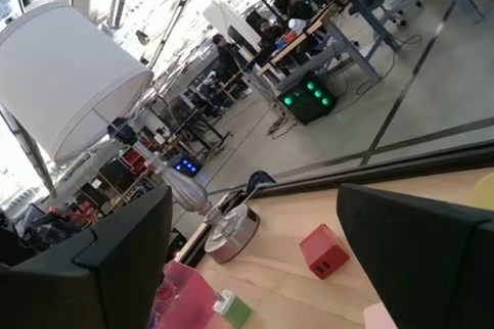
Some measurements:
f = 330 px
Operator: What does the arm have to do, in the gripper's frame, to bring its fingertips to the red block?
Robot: 104 millimeters to the right; 207 millimeters down; 226 millimeters forward
